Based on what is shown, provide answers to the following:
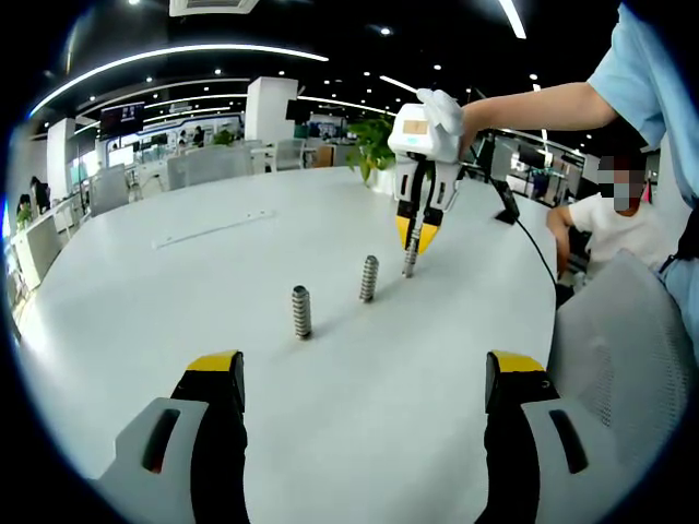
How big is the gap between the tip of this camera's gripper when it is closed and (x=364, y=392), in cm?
7.7

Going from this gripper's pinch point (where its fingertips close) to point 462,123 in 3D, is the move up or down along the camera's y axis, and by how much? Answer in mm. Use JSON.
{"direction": "up", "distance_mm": 191}

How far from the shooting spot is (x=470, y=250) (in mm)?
432

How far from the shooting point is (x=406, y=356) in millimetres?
206

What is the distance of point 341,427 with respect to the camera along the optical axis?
13.9 cm

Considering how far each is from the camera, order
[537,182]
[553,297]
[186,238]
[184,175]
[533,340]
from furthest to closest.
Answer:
[537,182] → [184,175] → [186,238] → [553,297] → [533,340]

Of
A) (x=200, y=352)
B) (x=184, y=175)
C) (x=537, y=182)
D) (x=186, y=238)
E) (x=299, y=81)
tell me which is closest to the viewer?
(x=200, y=352)

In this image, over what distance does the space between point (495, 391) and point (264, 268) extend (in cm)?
31.6

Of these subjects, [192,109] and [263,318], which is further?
[192,109]

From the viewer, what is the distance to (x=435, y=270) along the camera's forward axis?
0.353m

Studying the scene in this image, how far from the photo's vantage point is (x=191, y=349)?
0.568 feet

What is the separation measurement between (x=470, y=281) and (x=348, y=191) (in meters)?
0.546

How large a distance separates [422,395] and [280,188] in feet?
2.499

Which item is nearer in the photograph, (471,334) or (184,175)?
(471,334)

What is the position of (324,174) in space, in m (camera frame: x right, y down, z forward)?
(-0.171, -0.394, 1.057)

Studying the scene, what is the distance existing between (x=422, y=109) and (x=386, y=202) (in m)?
0.480

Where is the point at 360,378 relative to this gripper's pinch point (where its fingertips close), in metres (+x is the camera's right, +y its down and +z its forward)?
(-0.003, 0.048, 0.066)

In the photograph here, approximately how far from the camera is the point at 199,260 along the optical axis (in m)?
0.315

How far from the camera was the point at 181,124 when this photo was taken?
3.951 meters

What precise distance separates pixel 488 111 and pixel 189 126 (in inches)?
268.65

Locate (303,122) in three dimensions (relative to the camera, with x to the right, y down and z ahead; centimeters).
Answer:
(-104.0, -241.2, 360.6)

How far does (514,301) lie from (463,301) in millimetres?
95

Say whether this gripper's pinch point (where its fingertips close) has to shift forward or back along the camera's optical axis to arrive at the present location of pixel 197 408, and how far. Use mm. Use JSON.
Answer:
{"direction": "back", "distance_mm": 64}

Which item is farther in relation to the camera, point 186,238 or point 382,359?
point 186,238

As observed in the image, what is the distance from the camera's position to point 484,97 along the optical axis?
147.5 centimetres

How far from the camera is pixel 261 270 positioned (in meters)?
0.312

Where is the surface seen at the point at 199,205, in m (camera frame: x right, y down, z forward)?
(-0.482, -0.150, 0.559)
